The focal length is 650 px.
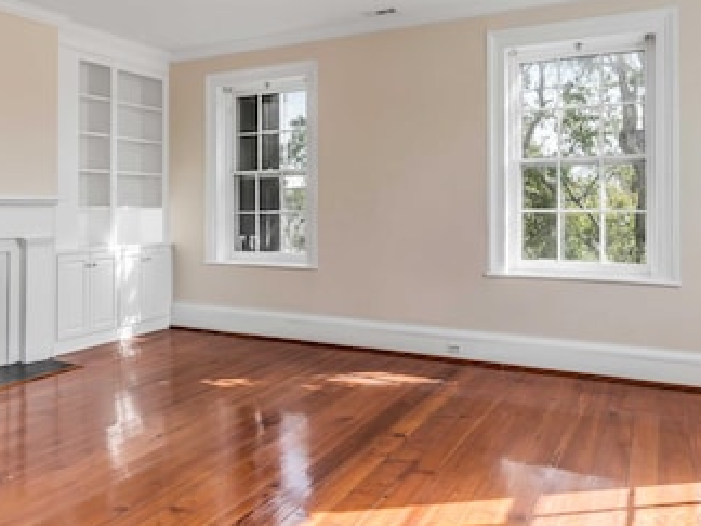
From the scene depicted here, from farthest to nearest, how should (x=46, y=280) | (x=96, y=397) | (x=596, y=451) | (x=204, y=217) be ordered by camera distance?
1. (x=204, y=217)
2. (x=46, y=280)
3. (x=96, y=397)
4. (x=596, y=451)

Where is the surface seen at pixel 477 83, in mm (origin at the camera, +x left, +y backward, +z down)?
(-901, -4698, -1307)

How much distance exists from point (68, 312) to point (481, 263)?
3.16 metres

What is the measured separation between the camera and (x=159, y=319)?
19.5 feet

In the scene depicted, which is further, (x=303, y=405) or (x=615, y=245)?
(x=615, y=245)

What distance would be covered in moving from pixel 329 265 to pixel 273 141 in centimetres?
125

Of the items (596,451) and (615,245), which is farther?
(615,245)

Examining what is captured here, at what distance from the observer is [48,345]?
477 cm

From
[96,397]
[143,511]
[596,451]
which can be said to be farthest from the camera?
[96,397]

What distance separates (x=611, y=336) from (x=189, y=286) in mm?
3560

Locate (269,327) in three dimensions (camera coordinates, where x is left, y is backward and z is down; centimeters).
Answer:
(71, -566, 54)

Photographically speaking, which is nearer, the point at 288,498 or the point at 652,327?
the point at 288,498

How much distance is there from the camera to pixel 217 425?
11.4 feet

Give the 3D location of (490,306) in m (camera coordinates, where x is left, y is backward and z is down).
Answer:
(-0.98, -4.80, 0.29)

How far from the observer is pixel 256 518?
8.18 ft

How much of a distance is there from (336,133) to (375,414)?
96.1 inches

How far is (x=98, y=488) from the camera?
2705mm

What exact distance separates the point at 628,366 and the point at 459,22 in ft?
8.60

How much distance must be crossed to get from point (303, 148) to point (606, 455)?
3.38 metres

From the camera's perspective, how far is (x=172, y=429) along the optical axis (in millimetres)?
3406

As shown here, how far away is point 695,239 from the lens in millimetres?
4214

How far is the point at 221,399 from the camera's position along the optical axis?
394 centimetres

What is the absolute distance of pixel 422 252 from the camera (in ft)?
16.4
